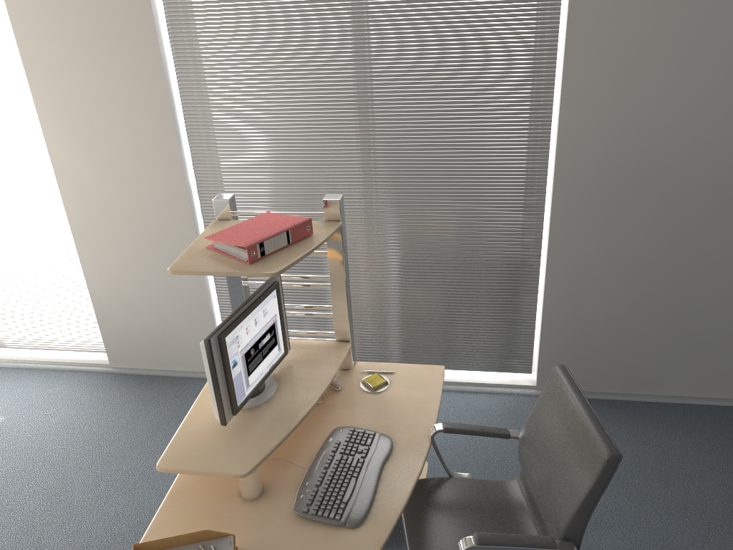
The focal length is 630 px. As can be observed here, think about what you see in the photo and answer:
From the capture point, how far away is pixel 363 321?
3899 millimetres

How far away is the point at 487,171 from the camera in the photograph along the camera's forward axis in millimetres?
3344

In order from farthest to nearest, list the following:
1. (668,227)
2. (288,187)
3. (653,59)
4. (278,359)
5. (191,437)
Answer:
1. (288,187)
2. (668,227)
3. (653,59)
4. (278,359)
5. (191,437)

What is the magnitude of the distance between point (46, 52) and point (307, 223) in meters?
1.98

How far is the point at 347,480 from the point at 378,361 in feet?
5.74

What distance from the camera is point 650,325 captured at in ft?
11.6

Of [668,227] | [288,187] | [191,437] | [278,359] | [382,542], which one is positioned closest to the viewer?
[382,542]

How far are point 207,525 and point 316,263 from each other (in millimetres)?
1853

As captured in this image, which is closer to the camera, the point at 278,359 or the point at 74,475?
the point at 278,359

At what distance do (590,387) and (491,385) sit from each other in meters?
0.58

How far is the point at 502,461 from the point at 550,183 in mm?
1499

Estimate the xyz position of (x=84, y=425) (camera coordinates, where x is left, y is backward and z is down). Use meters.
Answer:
(1.69, -3.82, 0.90)

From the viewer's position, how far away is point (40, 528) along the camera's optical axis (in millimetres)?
3134

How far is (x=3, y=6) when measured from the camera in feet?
10.9

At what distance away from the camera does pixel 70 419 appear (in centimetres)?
387

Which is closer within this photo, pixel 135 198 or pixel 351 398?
pixel 351 398

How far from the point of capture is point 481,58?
3.10 metres

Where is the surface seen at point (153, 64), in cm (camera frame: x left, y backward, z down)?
(110, -329, -109)

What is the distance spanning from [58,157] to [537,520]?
314cm

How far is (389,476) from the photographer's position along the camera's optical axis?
2.33m

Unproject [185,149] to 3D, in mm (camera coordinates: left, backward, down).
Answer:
(1014, -3562, -705)

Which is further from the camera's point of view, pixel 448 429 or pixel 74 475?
pixel 74 475

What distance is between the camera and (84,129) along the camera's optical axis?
3520 millimetres
